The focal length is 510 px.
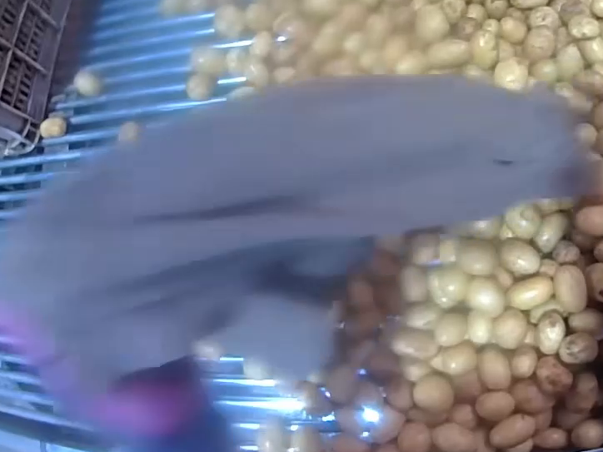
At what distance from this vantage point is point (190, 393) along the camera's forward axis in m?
0.241

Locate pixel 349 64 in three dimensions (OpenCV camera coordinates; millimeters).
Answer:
(54, -197, 604)

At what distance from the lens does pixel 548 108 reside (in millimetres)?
357

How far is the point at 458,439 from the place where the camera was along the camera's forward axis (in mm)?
495

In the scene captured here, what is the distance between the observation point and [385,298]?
0.561m

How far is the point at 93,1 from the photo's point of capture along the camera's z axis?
28.82 inches

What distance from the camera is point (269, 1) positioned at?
64.6 centimetres

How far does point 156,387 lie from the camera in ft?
0.741

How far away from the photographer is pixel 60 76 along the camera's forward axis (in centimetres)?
75.6

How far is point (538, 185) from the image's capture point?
0.368 metres
